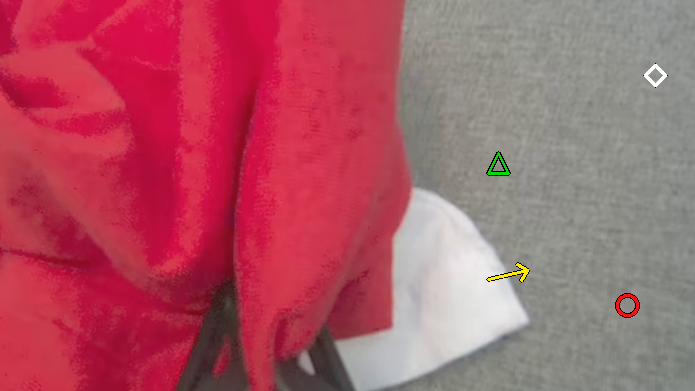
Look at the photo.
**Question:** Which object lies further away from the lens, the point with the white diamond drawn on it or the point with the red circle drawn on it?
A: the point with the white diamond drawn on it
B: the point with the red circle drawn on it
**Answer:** A

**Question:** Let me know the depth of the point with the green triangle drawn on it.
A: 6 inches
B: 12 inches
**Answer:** A

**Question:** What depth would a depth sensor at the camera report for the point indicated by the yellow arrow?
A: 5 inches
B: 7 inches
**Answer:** A

